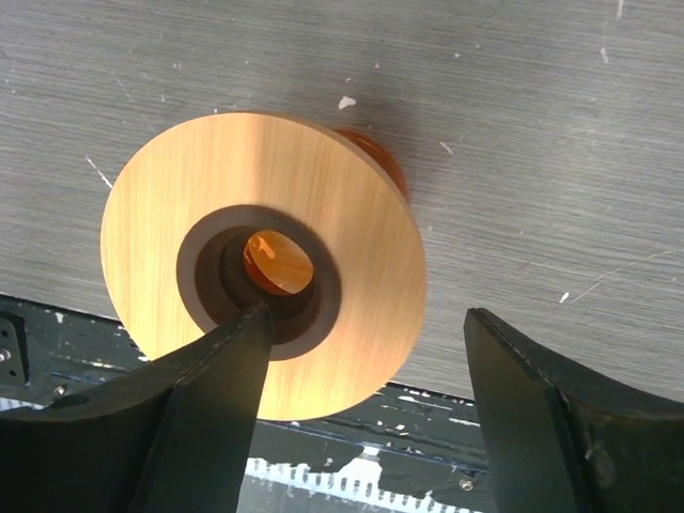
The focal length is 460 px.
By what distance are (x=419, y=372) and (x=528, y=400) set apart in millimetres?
253

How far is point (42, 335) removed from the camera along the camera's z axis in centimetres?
39.6

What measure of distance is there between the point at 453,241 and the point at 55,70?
27.6cm

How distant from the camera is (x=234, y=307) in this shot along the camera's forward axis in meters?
0.185

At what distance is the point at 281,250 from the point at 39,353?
0.324 meters

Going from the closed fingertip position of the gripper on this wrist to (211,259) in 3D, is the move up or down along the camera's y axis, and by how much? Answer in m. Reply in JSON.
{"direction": "up", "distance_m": 0.019}

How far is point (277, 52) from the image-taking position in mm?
272

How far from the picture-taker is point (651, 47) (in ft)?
0.755

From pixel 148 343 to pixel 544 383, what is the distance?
0.155 m

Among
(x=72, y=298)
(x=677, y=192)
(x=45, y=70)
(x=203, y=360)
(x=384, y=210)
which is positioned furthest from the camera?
(x=72, y=298)

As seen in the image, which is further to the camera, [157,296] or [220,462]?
[157,296]

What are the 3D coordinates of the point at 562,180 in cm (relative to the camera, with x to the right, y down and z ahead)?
(13.0, -4.5, 26.4)

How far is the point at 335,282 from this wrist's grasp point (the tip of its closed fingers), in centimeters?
1.9

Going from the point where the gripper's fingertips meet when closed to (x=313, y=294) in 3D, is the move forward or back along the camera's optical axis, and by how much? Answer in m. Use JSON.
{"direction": "forward", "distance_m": 0.023}

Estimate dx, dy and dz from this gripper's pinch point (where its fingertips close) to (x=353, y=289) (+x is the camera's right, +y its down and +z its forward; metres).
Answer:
(-0.004, -0.009, 0.011)

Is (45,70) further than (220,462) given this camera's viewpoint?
Yes

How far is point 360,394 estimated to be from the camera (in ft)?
0.578

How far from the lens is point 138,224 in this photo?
16.7 centimetres

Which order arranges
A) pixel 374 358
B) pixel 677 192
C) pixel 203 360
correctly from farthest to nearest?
pixel 677 192 > pixel 374 358 > pixel 203 360

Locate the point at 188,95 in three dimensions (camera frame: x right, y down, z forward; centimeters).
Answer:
(-9.4, -9.9, 29.4)

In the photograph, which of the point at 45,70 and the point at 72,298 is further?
the point at 72,298

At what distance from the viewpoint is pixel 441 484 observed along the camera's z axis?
0.369 meters

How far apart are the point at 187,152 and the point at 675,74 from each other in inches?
9.76

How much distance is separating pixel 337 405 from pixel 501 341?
0.089m

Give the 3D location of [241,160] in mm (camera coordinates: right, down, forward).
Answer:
(-32, -31, 151)

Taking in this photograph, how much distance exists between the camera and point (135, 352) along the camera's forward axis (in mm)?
384

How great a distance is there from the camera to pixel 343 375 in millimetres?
174
